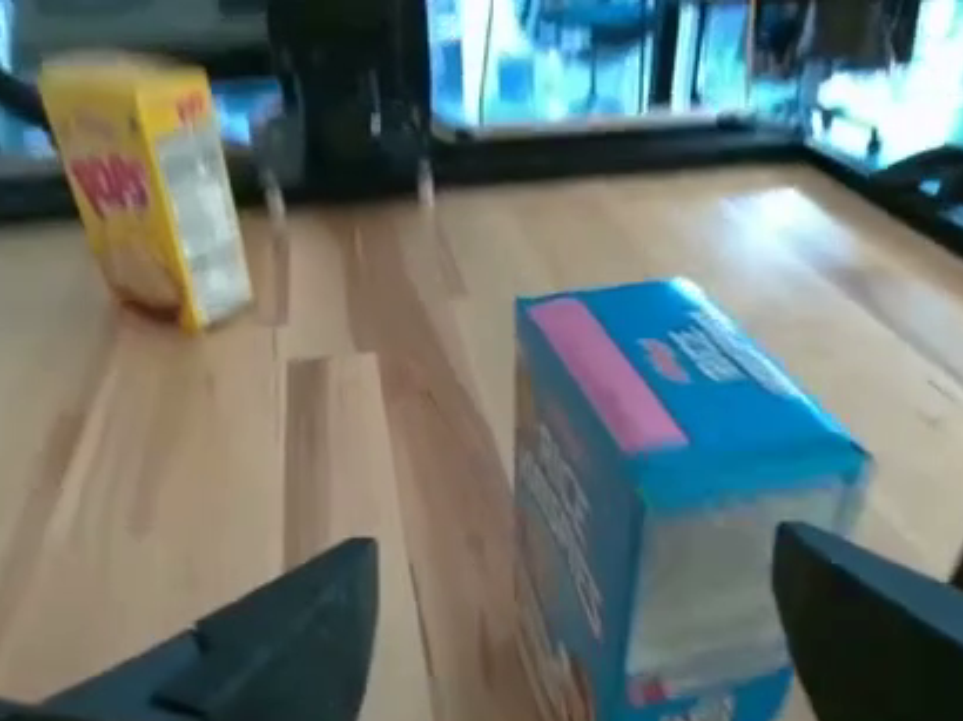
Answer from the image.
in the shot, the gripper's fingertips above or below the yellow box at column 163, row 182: Below.
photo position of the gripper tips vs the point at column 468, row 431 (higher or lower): Lower.
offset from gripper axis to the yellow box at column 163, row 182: 17.4cm left, 3.7cm up.
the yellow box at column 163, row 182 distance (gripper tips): 33.1cm.
